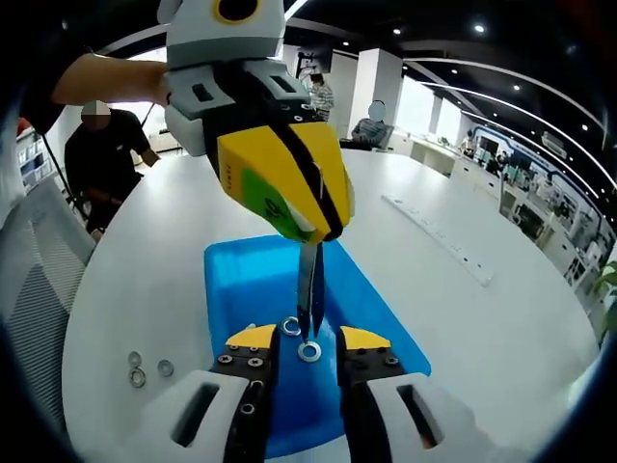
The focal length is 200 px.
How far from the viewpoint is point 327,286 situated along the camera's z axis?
204mm

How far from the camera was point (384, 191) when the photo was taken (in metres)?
0.464

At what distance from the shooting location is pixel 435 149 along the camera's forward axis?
2531mm

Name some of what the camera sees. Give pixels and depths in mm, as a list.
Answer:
- blue container (241, 289): 190 mm
- tweezers (310, 280): 92 mm

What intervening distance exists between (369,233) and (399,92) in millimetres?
4739

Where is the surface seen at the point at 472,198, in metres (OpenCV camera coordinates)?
(0.654, -0.152, 0.616)

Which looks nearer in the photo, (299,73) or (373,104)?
(299,73)

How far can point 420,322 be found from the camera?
0.181 metres

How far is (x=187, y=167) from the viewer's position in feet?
1.586

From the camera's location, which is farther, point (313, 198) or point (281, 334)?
point (281, 334)

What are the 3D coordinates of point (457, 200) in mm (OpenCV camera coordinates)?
(487, -119, 538)

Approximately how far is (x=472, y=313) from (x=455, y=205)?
415 millimetres

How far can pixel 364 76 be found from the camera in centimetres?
319.4

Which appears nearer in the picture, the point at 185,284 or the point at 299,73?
the point at 185,284

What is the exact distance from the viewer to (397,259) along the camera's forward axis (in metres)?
0.262

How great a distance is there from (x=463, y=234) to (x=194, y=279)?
486mm

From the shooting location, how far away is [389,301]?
0.668ft

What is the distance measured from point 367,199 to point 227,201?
0.919 ft
